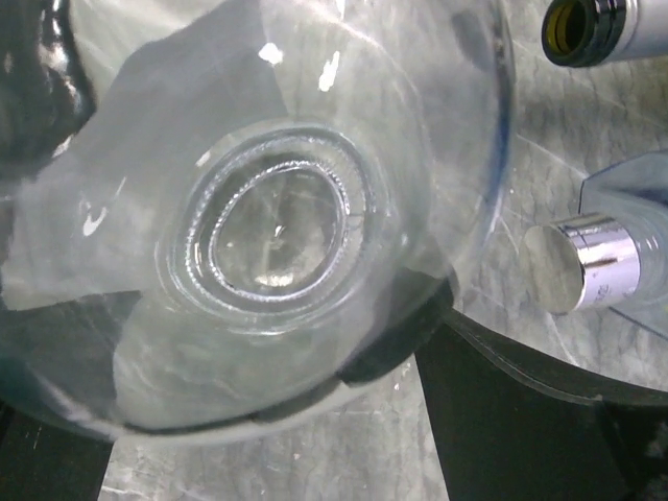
How far is it from the fingertips to the bottle at (633, 258)? Reply in plain English. From the end effector fingertips to the bottle at (633, 258) it is 12.1 cm.
